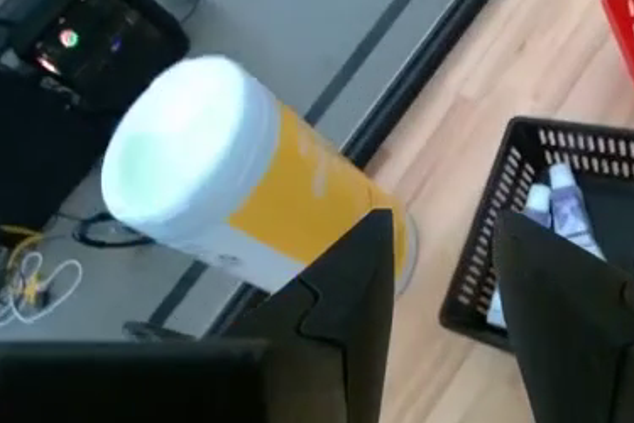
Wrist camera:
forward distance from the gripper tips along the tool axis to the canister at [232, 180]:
0.158 metres.
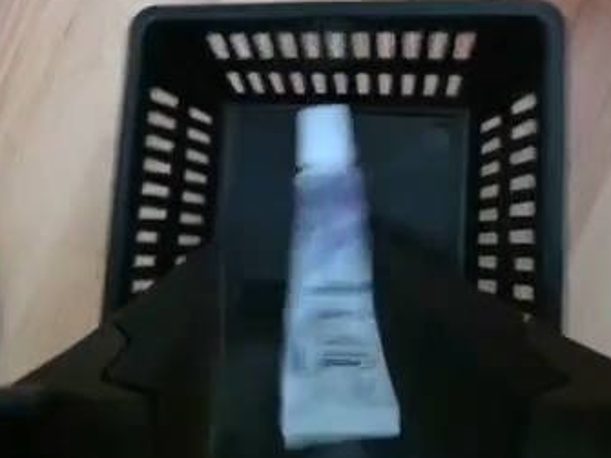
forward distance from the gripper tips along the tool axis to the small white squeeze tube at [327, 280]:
0.061 metres.
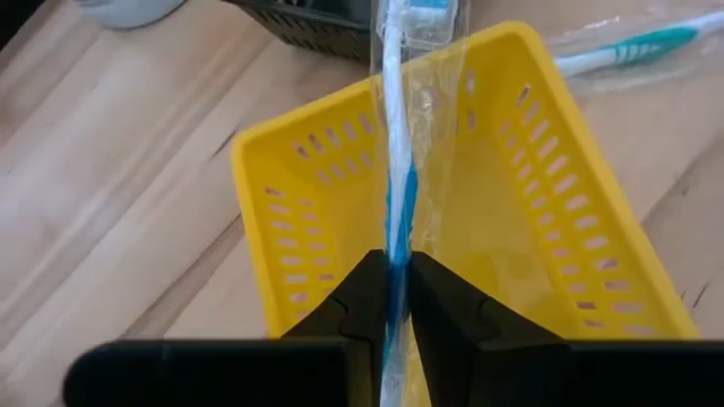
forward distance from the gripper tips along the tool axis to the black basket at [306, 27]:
0.097 metres.
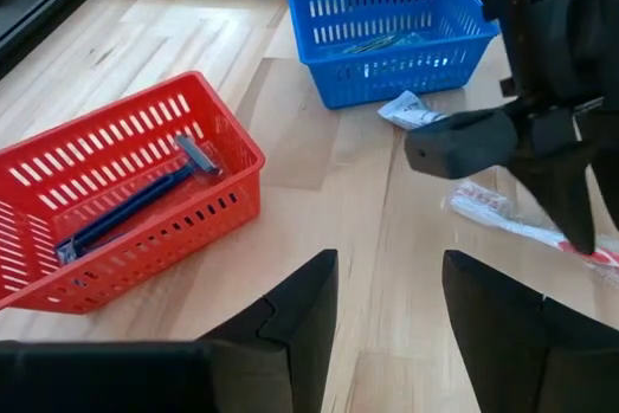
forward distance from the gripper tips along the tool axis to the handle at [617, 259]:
0.110 metres.
